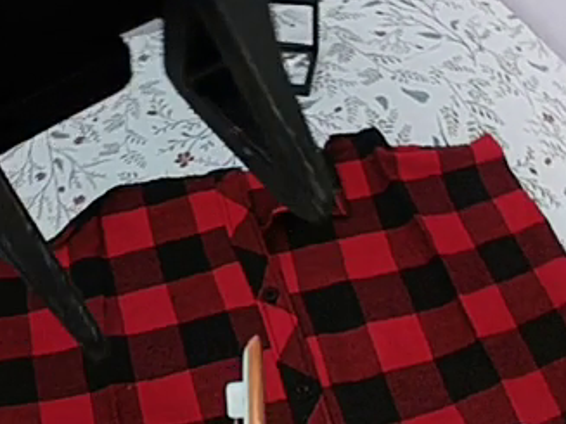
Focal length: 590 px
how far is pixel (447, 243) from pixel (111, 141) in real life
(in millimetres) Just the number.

331

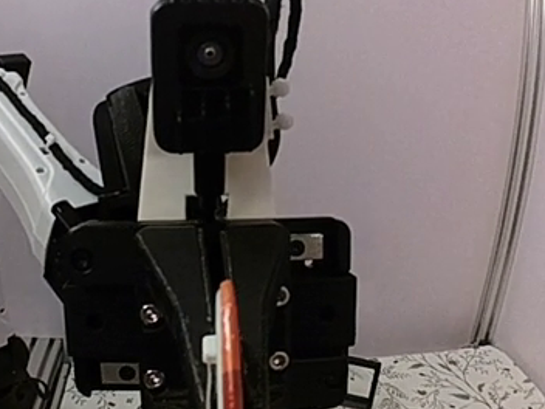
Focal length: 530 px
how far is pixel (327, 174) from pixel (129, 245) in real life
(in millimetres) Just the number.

620

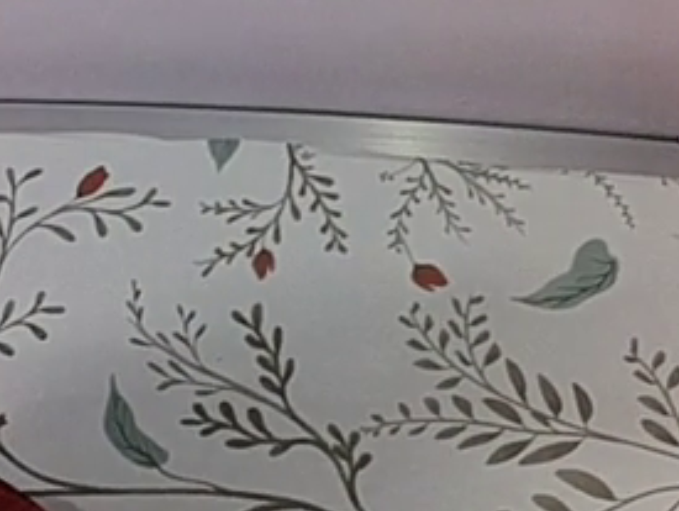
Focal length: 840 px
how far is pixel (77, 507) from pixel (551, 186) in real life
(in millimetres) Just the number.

150

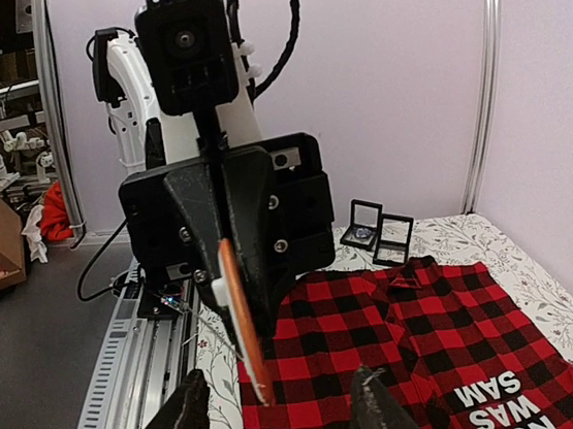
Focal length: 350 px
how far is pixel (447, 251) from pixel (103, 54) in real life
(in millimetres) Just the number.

721

